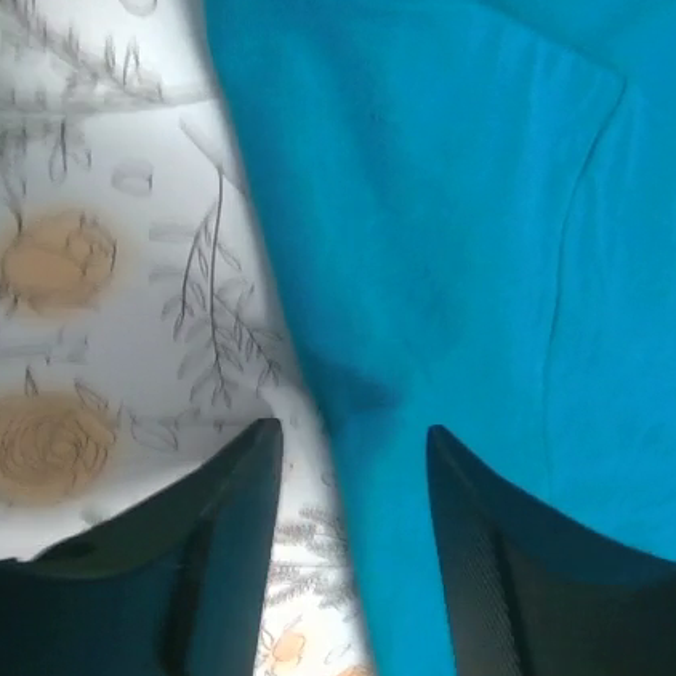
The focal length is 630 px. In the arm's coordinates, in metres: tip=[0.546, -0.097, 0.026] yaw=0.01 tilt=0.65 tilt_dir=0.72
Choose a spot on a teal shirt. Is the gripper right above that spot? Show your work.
Teal shirt: at (527, 210)
Going straight down, the gripper lands at: (333, 420)
Gap right in the image ≈ 0.052 m
Gap up in the image ≈ 0.047 m
Image right, in the arm's axes = (cos(yaw), sin(yaw)) = (cos(0.01), sin(0.01)) = (1.000, 0.010)
Image up, in the arm's axes = (-sin(yaw), cos(yaw)) = (-0.010, 1.000)
Move = gap right × image right + gap up × image up = 0.052 × (1.000, 0.010) + 0.047 × (-0.010, 1.000) = (0.052, 0.048) m
New position = tip + move = (0.546, -0.097) + (0.052, 0.048) = (0.598, -0.049) m
Distance to move = √(0.052² + 0.048²) = 0.071 m
Lined up (within 0.02 m)? 0.071 ≥ 0.02, so no
